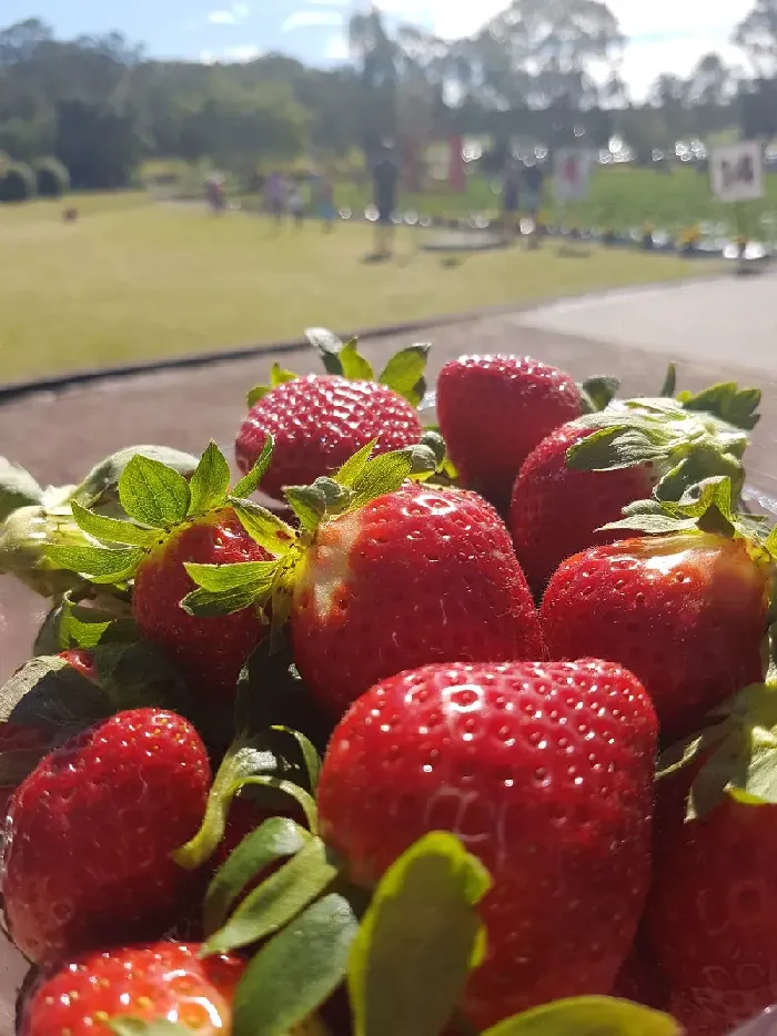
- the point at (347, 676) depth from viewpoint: 16.9 centimetres.
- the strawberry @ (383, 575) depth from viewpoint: 17.1 centimetres.
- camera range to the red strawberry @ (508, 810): 14.7 centimetres.
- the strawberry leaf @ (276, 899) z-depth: 14.3 centimetres.
